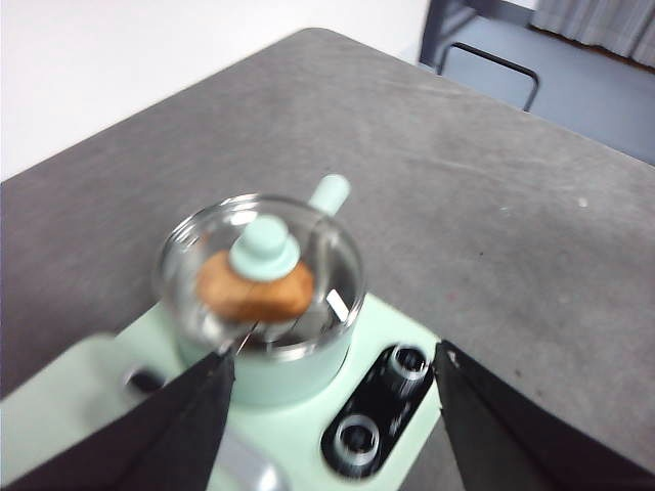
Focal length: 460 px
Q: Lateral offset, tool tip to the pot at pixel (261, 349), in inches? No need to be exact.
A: 2 to the left
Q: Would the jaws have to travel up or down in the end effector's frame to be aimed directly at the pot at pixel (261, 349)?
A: down
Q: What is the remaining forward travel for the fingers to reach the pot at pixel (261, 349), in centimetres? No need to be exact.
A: 16
